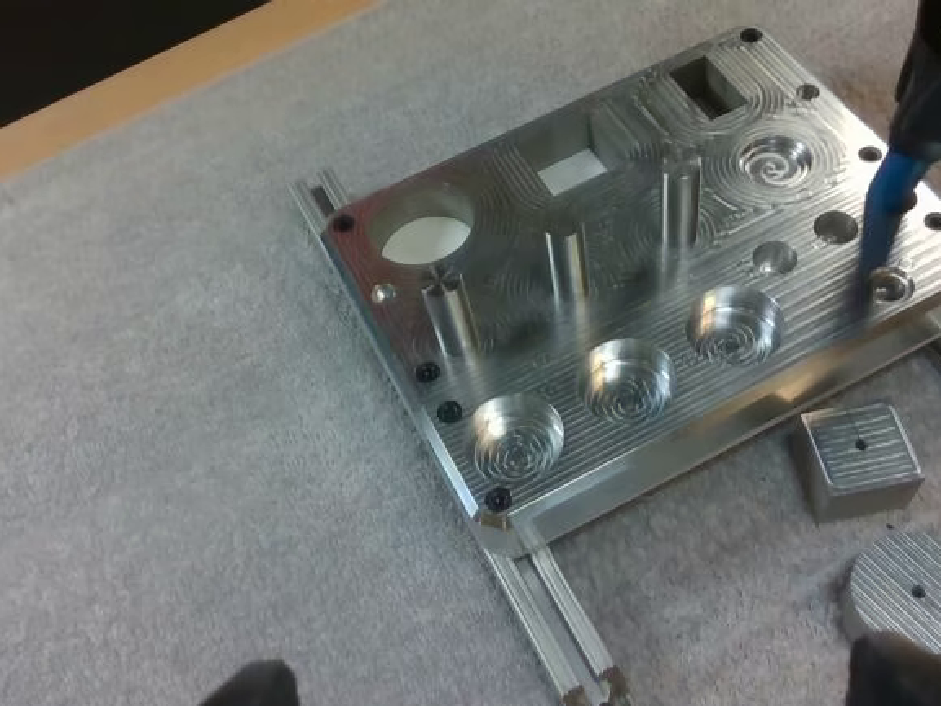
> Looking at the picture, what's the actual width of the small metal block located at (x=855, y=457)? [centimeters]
roughly 4.6 cm
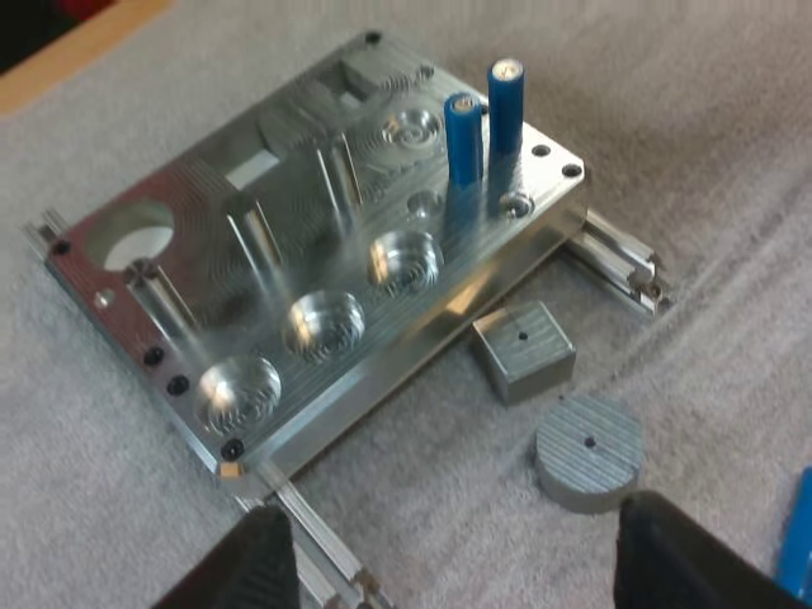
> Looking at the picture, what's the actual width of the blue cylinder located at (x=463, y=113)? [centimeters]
roughly 1.7 cm
